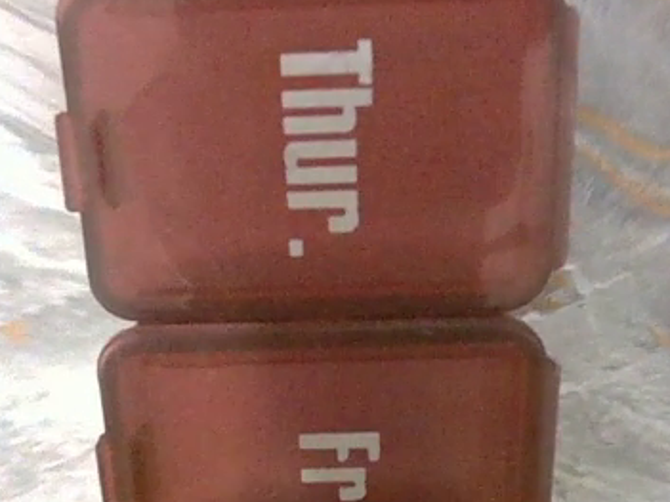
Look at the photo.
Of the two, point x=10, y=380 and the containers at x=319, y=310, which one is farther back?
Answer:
It's point x=10, y=380.
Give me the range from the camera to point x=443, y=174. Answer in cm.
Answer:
That's 5.9 centimeters.
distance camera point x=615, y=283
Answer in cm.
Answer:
Its depth is about 10.2 centimeters.
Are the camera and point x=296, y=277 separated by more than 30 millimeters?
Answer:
Yes
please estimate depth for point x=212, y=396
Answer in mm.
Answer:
I'd estimate 63 millimeters.
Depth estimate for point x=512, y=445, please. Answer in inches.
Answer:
The depth is 2.5 inches.
